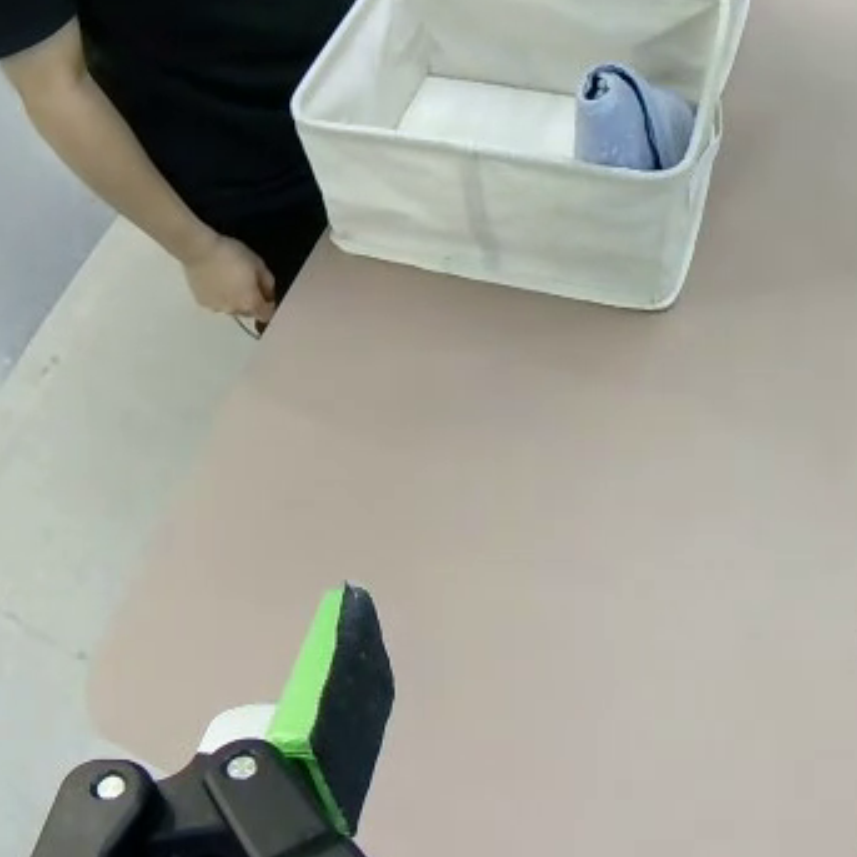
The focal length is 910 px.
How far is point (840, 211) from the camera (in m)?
0.706
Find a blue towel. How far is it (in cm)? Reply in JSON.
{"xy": [638, 126], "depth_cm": 55.7}
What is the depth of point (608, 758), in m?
0.496
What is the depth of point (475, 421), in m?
0.622
